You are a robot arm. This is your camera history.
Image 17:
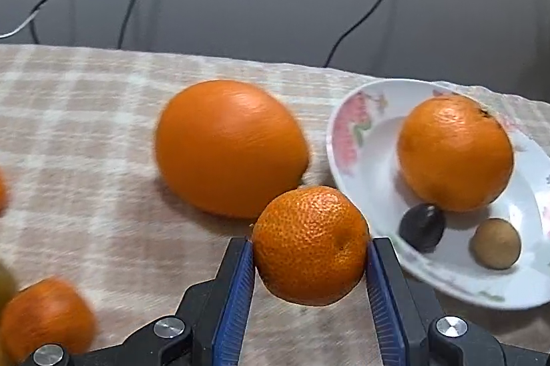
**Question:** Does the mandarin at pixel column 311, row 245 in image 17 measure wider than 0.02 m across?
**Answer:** yes

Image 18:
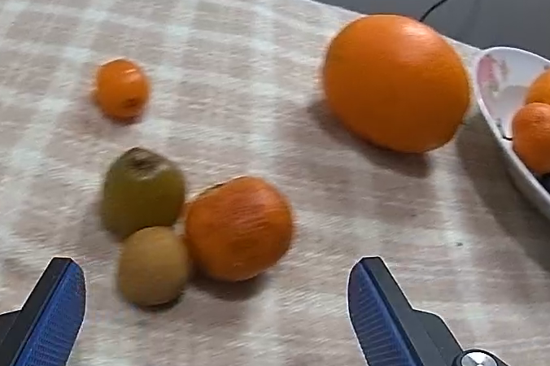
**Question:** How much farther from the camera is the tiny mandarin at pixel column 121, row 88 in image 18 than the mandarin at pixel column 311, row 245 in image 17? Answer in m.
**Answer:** 0.103 m

